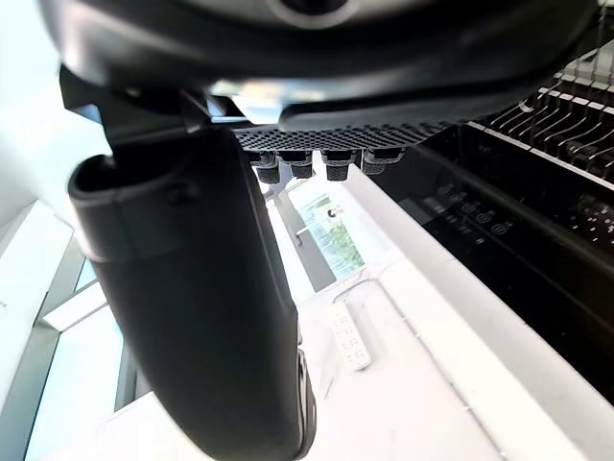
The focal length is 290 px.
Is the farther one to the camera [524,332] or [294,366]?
[524,332]

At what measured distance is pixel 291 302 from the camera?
7.4 centimetres

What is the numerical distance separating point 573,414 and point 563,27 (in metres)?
0.271

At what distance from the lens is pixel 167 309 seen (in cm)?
5.0

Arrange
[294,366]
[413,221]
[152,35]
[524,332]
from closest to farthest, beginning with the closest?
[152,35] < [294,366] < [524,332] < [413,221]

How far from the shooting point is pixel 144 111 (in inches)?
1.84

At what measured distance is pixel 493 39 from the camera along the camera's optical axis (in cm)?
3.9

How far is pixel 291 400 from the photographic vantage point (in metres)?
0.071

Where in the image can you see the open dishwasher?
(499, 249)

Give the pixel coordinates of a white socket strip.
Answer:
[346,335]

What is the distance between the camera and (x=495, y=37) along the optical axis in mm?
39

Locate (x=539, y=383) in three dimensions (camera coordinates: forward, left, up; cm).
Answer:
(22.1, -17.5, -11.3)

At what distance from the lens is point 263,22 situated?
0.038 meters

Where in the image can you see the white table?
(481, 327)

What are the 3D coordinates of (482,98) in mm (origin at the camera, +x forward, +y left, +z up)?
(46, -27, 22)

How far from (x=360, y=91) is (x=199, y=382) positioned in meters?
0.060

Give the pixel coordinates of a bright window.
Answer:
(331, 225)

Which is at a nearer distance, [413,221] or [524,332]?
[524,332]

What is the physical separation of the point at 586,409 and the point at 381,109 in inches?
10.85

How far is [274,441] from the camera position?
0.231 ft

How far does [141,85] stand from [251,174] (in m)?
0.024
